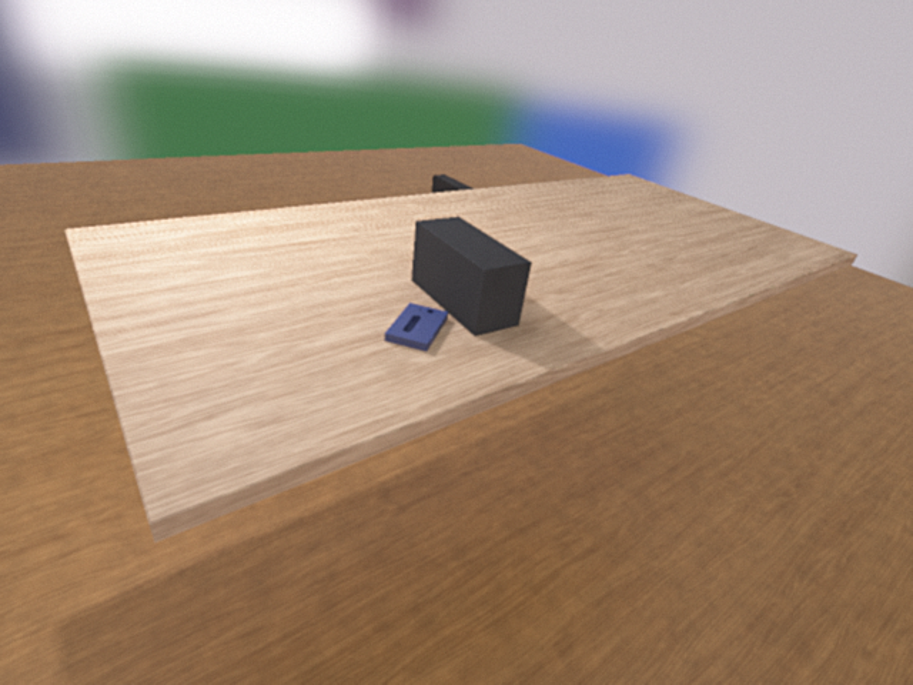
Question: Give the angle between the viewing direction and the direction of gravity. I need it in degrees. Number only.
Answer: 58

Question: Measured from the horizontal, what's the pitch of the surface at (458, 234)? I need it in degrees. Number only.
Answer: 0

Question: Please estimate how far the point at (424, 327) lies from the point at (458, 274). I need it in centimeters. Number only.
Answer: 10

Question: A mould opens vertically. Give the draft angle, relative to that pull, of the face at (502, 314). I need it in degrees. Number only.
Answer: 0

